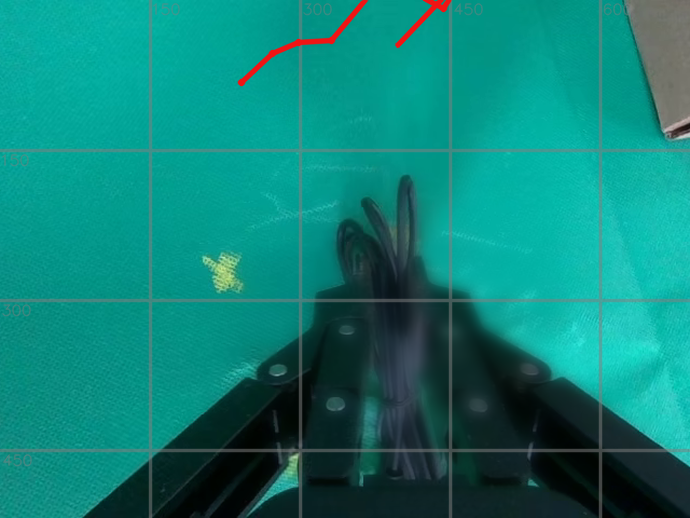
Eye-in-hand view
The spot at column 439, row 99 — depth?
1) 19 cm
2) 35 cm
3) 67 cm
1
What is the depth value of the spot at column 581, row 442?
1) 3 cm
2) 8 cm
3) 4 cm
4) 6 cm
2
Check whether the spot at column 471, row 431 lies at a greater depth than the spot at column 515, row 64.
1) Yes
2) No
2
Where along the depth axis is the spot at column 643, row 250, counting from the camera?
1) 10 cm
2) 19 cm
2
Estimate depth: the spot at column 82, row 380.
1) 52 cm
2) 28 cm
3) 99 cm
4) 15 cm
4
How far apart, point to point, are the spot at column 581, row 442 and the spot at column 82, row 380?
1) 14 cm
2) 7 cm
1
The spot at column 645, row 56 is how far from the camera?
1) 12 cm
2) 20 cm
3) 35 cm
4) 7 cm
2
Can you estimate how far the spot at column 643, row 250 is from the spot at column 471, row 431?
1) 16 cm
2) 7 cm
1
